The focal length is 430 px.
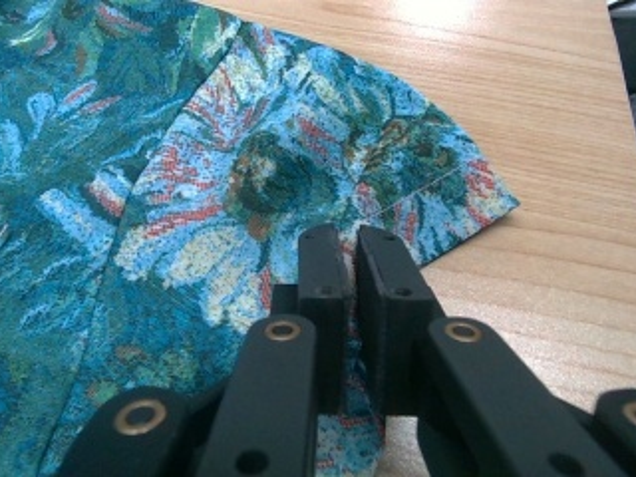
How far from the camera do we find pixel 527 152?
14.0cm

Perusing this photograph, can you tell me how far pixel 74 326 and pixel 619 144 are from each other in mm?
170

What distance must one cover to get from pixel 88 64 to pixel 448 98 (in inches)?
5.34

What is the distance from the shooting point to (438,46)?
6.64 inches

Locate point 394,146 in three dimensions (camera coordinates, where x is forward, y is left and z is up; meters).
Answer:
(0.132, -0.023, 0.028)

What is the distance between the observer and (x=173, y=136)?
0.437 ft

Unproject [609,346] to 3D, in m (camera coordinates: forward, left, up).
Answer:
(0.108, -0.072, -0.027)

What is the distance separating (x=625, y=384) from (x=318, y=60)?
0.128 metres

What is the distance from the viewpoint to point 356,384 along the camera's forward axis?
3.32 inches

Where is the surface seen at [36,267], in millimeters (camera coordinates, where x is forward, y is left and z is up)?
(108, 72, -7)

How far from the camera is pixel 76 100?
6.02 inches

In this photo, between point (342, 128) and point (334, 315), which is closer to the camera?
point (334, 315)

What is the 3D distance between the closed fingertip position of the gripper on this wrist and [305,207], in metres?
0.022

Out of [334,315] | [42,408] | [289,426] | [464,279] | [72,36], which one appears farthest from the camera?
[72,36]

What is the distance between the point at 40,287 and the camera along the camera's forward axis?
0.106 meters

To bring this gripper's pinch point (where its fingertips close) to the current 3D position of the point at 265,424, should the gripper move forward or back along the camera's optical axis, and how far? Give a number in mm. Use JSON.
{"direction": "back", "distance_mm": 62}

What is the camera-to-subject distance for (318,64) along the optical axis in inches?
5.81

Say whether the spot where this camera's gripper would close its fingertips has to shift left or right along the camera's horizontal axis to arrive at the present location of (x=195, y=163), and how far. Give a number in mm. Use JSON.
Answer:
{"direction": "left", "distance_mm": 43}

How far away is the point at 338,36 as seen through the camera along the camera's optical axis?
17.2cm

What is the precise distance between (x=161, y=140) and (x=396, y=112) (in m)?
0.074

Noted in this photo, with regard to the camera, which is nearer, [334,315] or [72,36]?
[334,315]

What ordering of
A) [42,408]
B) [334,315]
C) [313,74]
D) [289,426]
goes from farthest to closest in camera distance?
1. [313,74]
2. [42,408]
3. [334,315]
4. [289,426]

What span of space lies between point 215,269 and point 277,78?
72 mm

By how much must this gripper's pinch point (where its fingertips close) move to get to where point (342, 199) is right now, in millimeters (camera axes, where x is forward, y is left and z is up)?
(6, 0, 17)

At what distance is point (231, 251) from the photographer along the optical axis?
4.56 inches

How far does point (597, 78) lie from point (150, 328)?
0.567ft

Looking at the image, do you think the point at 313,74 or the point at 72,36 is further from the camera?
the point at 72,36
